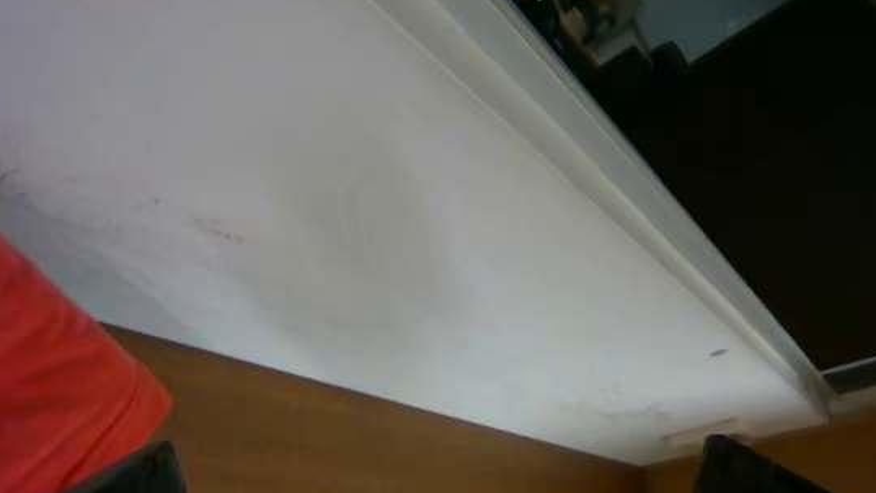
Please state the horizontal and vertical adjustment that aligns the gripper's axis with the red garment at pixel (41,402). left 0.201 meters and down 0.099 meters
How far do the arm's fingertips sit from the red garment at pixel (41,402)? 0.263 meters
